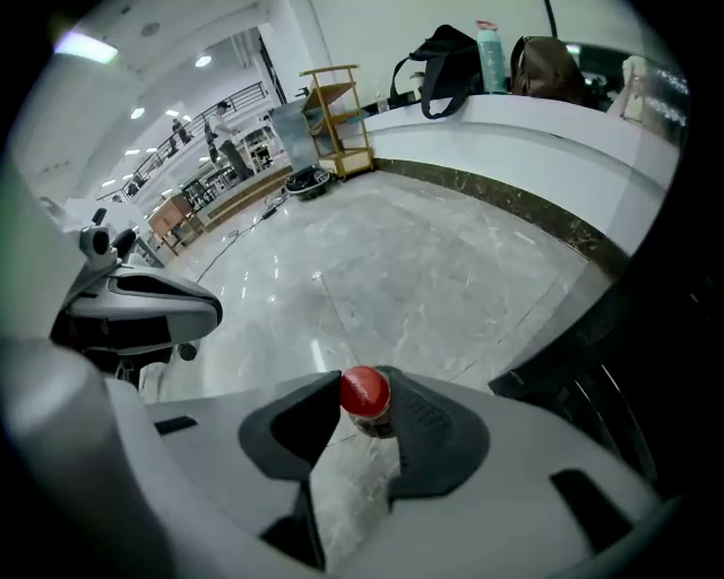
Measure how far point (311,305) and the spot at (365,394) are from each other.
0.370 metres
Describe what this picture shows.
A fisheye view from a robot's wrist shows dark gripper jaws holding a small red-topped container over a shiny grey floor, with bags and a bottle on a white curved counter and a shelved cart behind.
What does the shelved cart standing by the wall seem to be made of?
It seems to be made of wood.
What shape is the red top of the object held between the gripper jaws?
The red top is round.
